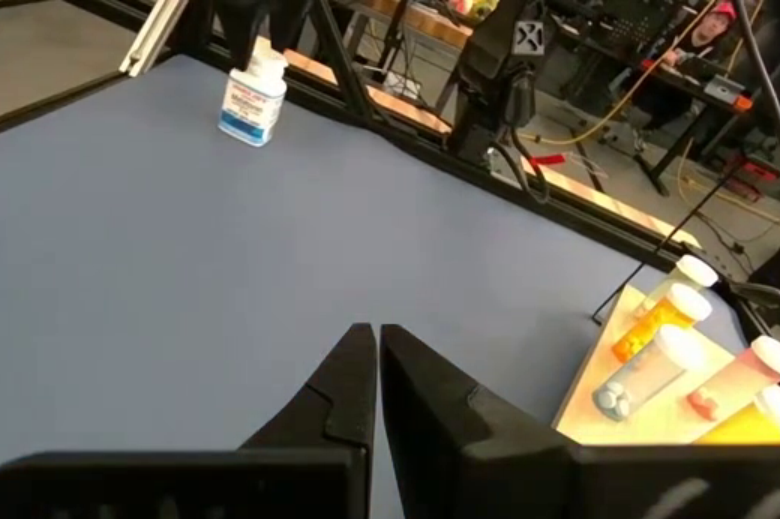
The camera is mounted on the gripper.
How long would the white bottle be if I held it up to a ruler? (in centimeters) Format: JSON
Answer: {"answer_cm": 8.9}
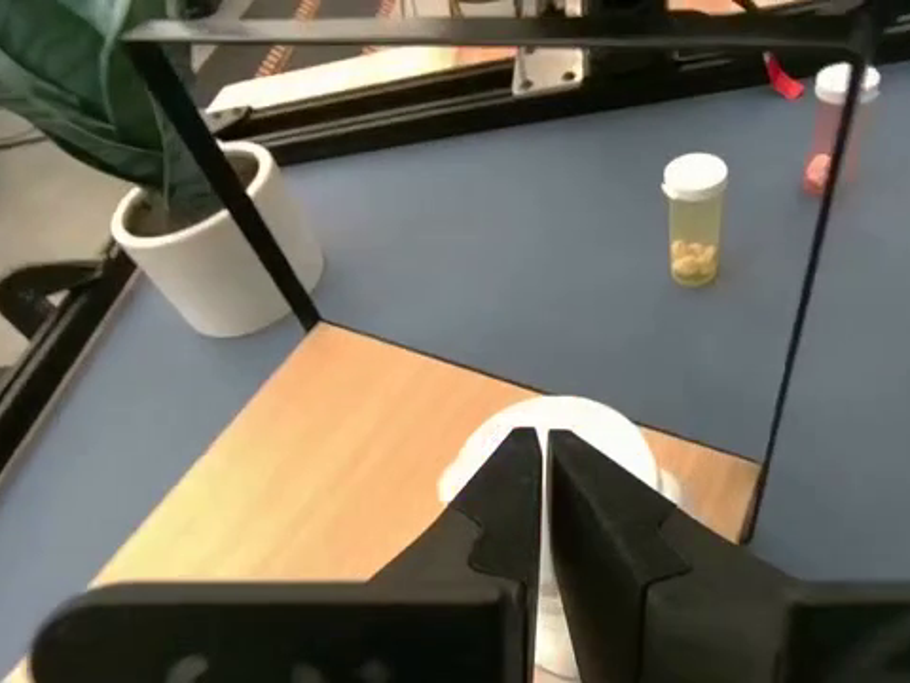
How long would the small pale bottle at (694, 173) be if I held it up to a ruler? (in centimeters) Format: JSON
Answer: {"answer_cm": 6.5}
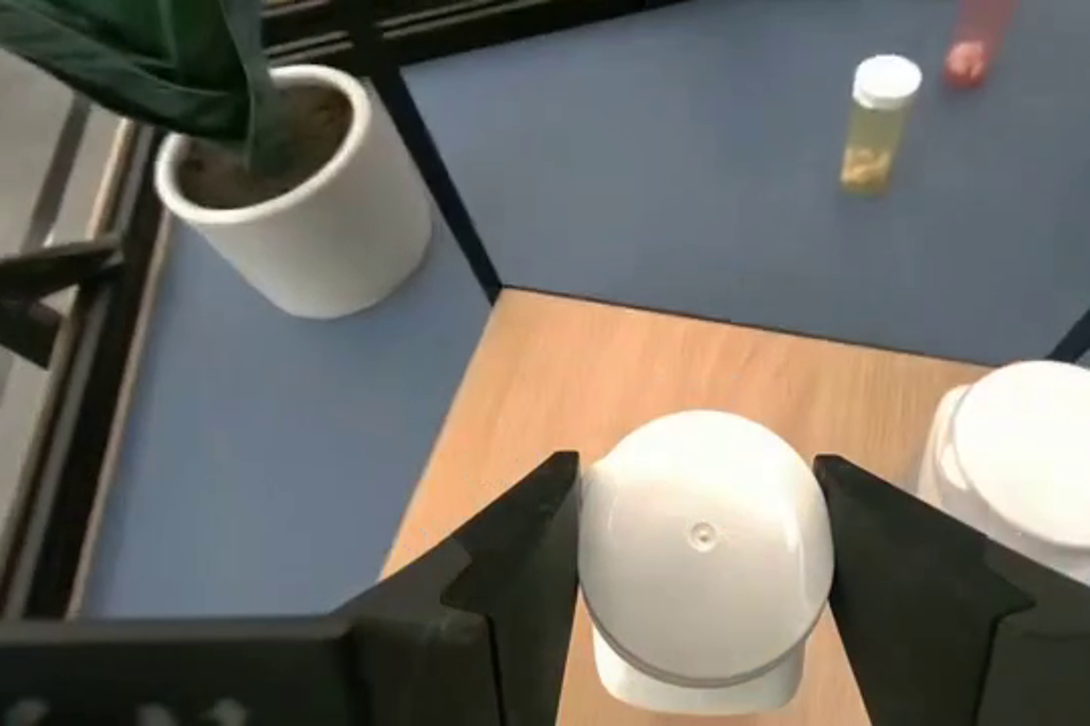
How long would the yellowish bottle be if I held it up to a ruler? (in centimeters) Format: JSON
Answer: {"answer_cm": 6.5}
